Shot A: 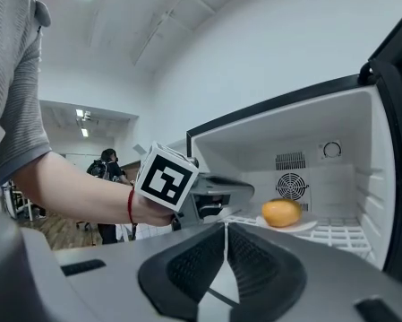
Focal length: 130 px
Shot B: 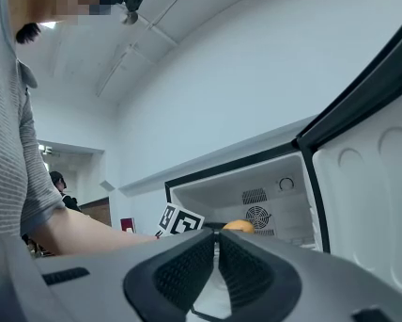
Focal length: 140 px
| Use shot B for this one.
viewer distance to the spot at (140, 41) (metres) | 1.536 |
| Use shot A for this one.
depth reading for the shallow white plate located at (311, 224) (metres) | 0.217 |
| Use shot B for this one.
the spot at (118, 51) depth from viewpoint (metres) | 1.772 |
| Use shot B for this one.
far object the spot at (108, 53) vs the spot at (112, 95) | spot at (112, 95) |
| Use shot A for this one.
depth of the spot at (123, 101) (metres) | 2.185 |
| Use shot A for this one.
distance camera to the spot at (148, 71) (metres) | 2.488 |
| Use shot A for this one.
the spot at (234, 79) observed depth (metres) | 1.012 |
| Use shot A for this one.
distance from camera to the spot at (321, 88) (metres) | 0.130 |
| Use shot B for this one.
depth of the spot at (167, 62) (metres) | 1.721 |
